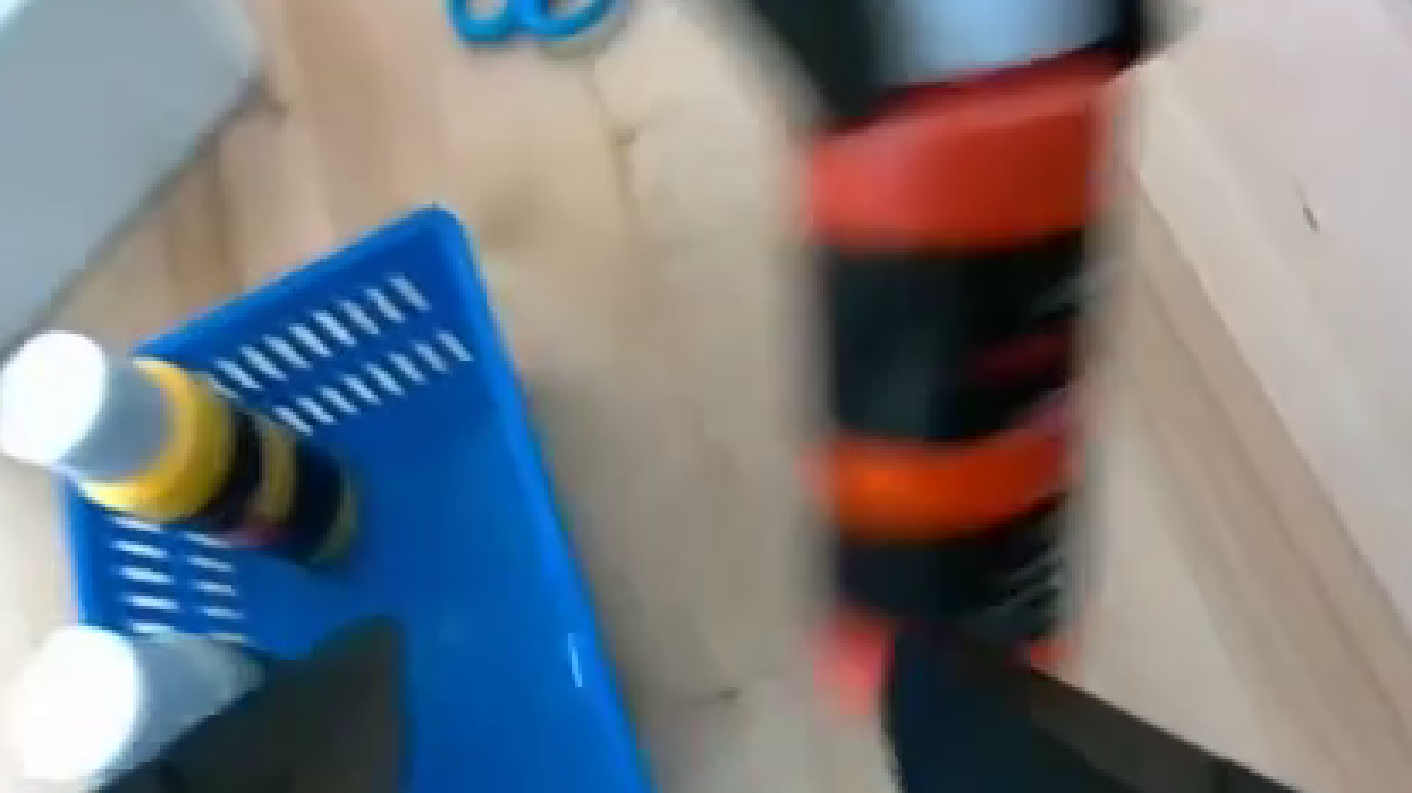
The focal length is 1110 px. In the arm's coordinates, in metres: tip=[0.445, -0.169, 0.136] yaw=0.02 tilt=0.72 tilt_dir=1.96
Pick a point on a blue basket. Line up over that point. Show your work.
Blue basket: pixel (355, 348)
Where the gripper would land: (807, 750)
Gap right in the image ≈ -0.099 m
Gap up in the image ≈ 0.097 m
Image right, in the arm's axes = (cos(yaw), sin(yaw)) = (cos(0.02), sin(0.02)) = (1.000, 0.020)
Image up, in the arm's axes = (-sin(yaw), cos(yaw)) = (-0.020, 1.000)
Move = gap right × image right + gap up × image up = -0.099 × (1.000, 0.020) + 0.097 × (-0.020, 1.000) = (-0.101, 0.095) m
Target = tip + move = (0.445, -0.169) + (-0.101, 0.095) = (0.344, -0.074) m
Length of the move = √((-0.101)² + 0.095²) = 0.139 m
Lined up to begin with (within 0.02 m)? 0.139 ≥ 0.02, so no
